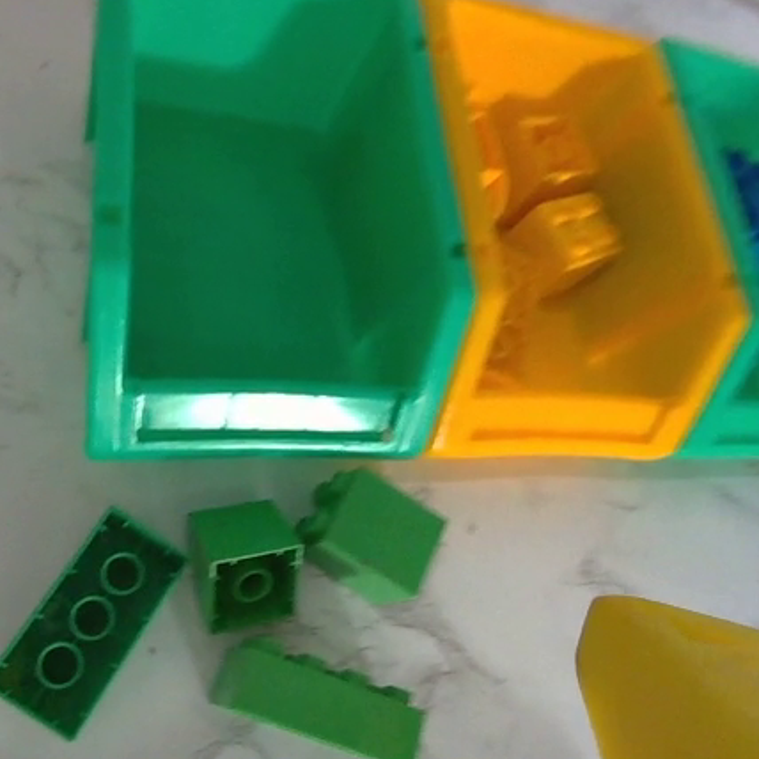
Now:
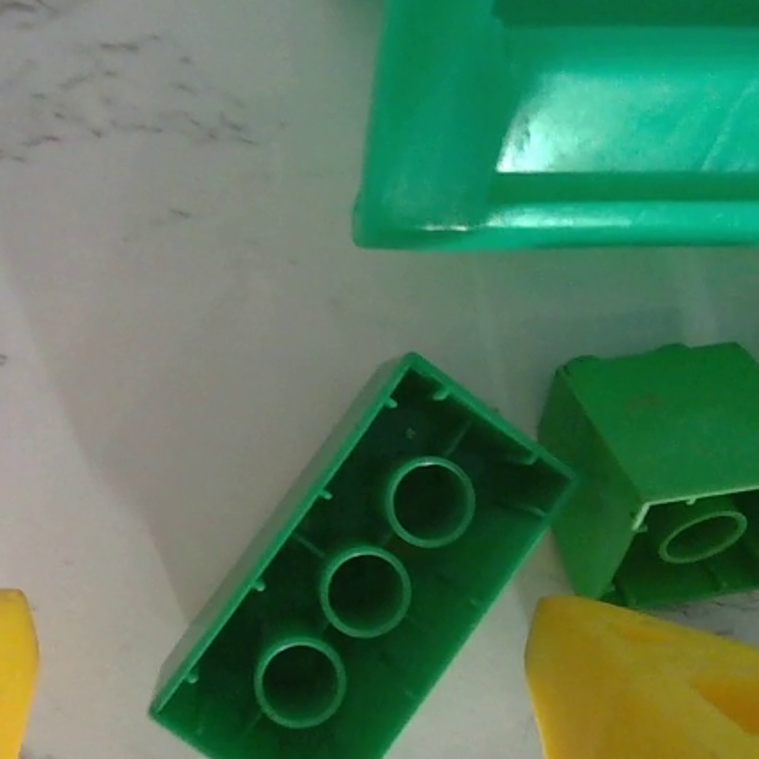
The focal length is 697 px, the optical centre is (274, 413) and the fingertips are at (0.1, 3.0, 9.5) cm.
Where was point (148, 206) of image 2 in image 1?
out of view
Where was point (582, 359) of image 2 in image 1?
[202, 510]
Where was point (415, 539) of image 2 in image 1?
[115, 591]
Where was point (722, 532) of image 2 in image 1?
[262, 583]
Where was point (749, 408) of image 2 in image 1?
[263, 522]
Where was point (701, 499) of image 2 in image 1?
[239, 561]
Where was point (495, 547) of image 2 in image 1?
[154, 592]
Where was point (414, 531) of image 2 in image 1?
[115, 587]
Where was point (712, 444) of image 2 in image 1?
[243, 537]
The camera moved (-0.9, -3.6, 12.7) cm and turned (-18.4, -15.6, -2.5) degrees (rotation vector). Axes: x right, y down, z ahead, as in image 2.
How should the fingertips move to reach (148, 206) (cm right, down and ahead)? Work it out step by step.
Same point in image 1: out of view, so can't triangulate
Depth ≈ 12.0 cm
Right of the camera = (x − centre x) × depth / focal length = (148 − 274) × 12.0 / 697 = -2.2 cm
Down from the camera = (y − centre y) × depth / focal length = (206 − 413) × 12.0 / 697 = -3.6 cm
Offset = (right, down, depth) − fingertips = (-2.2, -3.6, 12.0) − (0.1, 3.0, 9.5) = (-2.3, -6.6, 2.5) cm
Would the fingertips close on that exact spot? no
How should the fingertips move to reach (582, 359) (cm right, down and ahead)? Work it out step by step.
Same point in image 1: (202, 510)
Lens distortion: small
With the camera's turn undone = (202, 510) rotated by (18.4, 15.6, 2.5) degrees = (396, 284)
Shift in x = 396 − 582 = -186 px
Pixels from centre = 396 − 274 = 122 px
Depth = (focal length × move right − pixels from centre × move ahead) / shift = (697 × (-0.9) − 122 × 12.7) / (-186) = (-627.3 − 1549.4) / (-186) = -2176.7 / (-186) = 11.7 cm
Right of the camera = (x − centre x) × depth / focal length = (582 − 274) × 11.7 / 697 = 5.2 cm
Down from the camera = (y − centre y) × depth / focal length = (359 − 413) × 11.7 / 697 = -0.9 cm
Offset = (right, down, depth) − fingertips = (5.2, -0.9, 11.7) − (0.1, 3.0, 9.5) = (5.1, -3.9, 2.2) cm
Would the fingertips close on that exact spot? no
